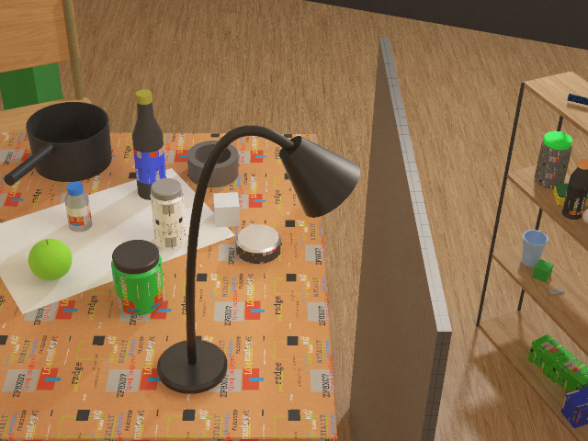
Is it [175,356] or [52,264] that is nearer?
[175,356]

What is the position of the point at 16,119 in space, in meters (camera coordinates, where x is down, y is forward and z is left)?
(-0.326, 3.038, 0.897)

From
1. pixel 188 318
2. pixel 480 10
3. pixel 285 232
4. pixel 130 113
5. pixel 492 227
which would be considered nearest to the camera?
pixel 188 318

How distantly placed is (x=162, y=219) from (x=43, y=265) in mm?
228

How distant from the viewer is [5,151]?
2043 millimetres

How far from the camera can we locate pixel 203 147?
1.988 m

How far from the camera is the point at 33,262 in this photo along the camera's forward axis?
5.469 feet

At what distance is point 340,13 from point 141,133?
315.3 cm

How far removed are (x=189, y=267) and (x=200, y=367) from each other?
20.7cm

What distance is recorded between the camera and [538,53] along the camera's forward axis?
14.698 ft

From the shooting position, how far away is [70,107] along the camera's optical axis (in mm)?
2035

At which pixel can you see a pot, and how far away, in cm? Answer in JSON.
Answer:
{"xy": [71, 155], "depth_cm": 191.6}

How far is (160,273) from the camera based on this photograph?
161.3cm

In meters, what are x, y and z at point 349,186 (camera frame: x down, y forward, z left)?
(-0.045, 1.269, -0.075)

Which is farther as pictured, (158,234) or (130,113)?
(130,113)

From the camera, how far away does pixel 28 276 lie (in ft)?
5.626

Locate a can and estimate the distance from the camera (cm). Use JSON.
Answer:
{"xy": [258, 244], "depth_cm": 174.4}

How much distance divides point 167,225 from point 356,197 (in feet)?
6.031

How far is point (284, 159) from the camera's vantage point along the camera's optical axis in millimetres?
1263
